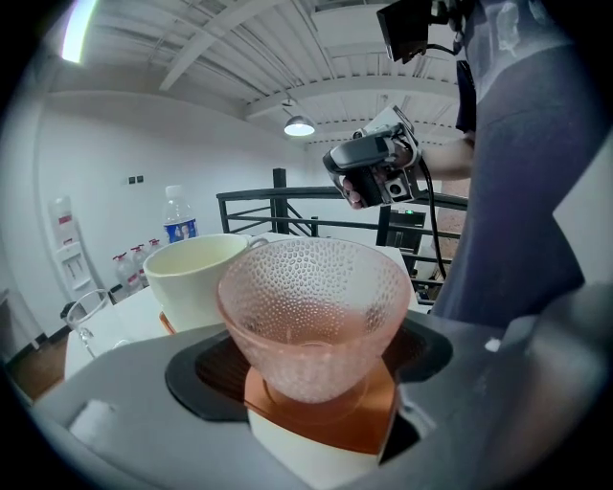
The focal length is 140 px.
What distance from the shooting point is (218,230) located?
213.1 centimetres

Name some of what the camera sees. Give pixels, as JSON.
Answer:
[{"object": "pink glass cup", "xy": [311, 317]}]

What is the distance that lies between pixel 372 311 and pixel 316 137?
5.354 meters

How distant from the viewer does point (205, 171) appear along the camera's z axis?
1793mm

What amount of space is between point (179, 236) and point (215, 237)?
16.0cm

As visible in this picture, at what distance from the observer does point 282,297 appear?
0.095 metres

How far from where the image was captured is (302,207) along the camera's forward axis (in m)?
4.274

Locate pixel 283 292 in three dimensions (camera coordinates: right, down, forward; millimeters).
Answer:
(-19, 35, 96)

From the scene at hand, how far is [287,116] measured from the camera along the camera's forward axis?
9.065 feet

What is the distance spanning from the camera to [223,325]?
63 mm

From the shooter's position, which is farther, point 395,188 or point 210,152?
point 210,152

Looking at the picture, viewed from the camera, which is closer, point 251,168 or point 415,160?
point 415,160

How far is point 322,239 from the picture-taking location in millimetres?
104

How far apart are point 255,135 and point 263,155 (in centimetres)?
49.7

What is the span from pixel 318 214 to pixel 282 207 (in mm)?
2616

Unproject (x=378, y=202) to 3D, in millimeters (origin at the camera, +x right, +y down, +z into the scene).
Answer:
(105, -61, 207)

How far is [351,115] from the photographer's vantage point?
111.93 inches

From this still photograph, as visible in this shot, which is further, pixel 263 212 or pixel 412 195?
pixel 263 212
